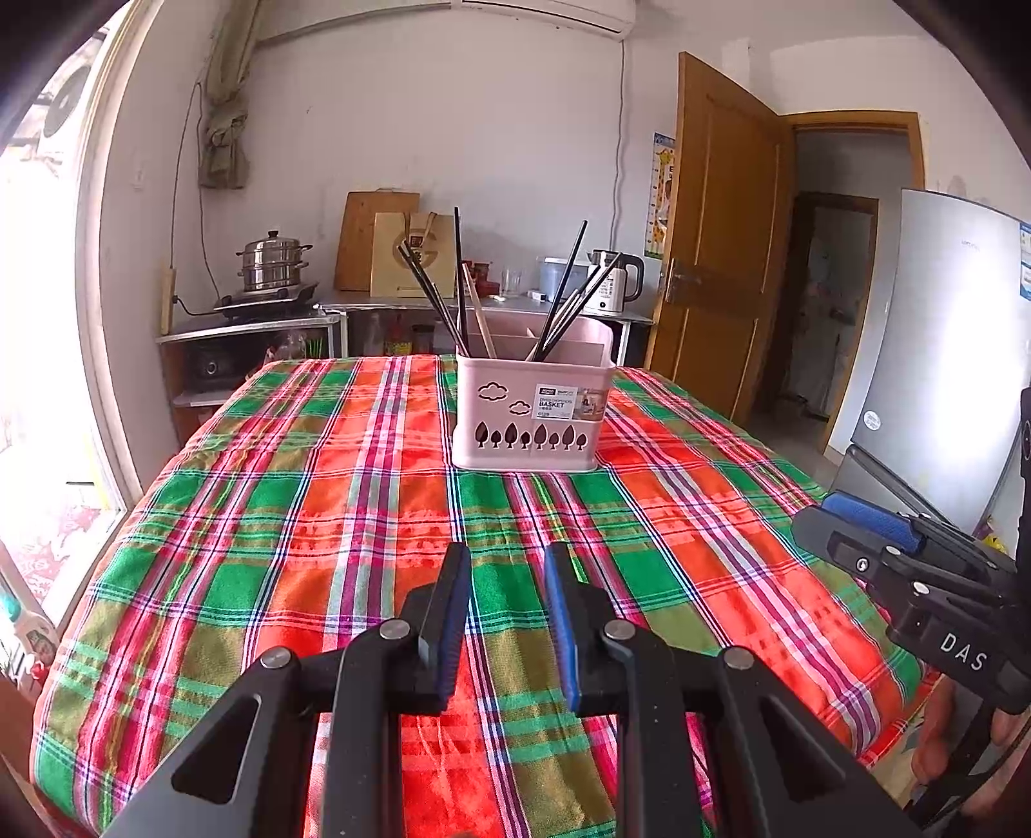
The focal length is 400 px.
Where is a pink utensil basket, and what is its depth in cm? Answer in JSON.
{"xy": [524, 414], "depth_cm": 36.7}
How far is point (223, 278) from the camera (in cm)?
128.2
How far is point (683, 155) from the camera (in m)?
1.083
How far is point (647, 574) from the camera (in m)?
0.276
